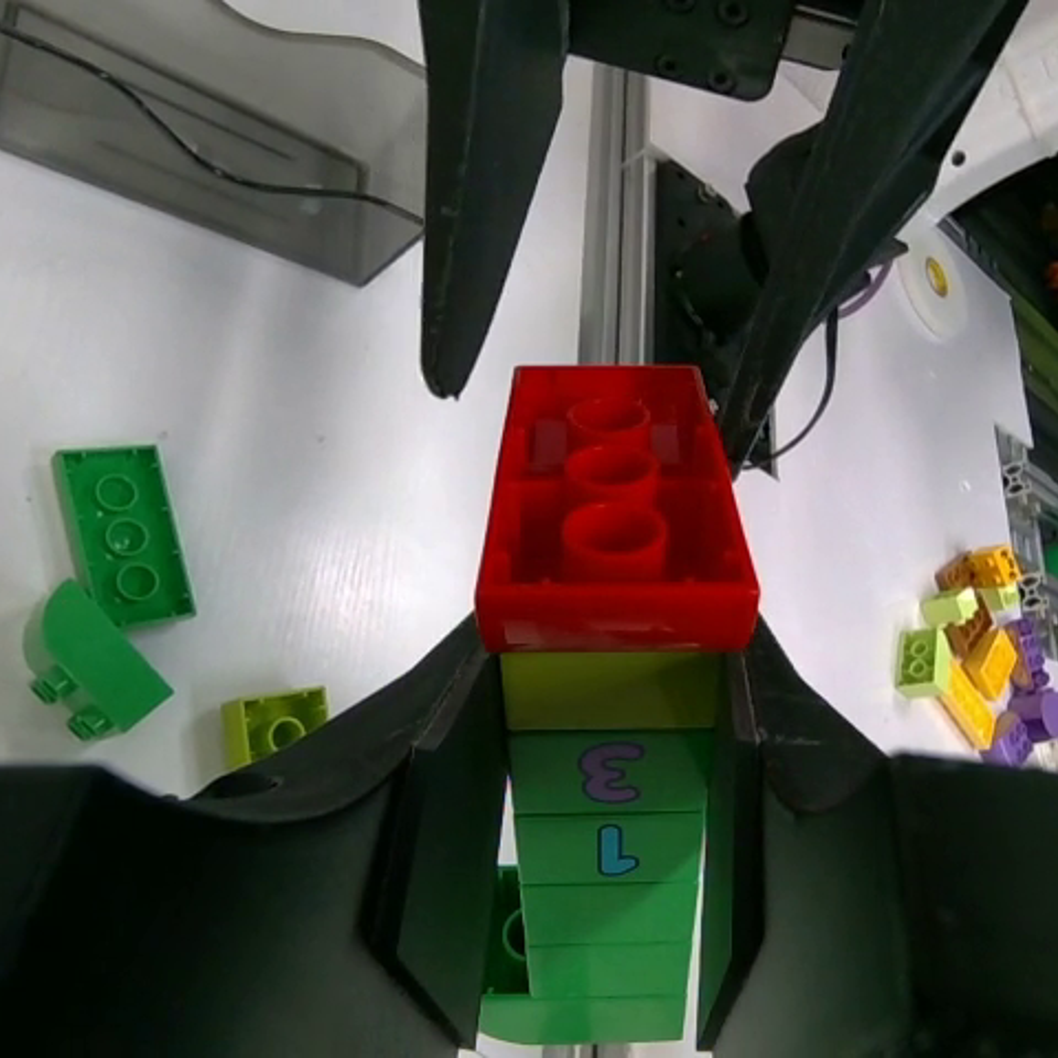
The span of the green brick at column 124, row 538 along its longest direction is 6.2 centimetres.
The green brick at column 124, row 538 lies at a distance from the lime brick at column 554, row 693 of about 24.4 centimetres.
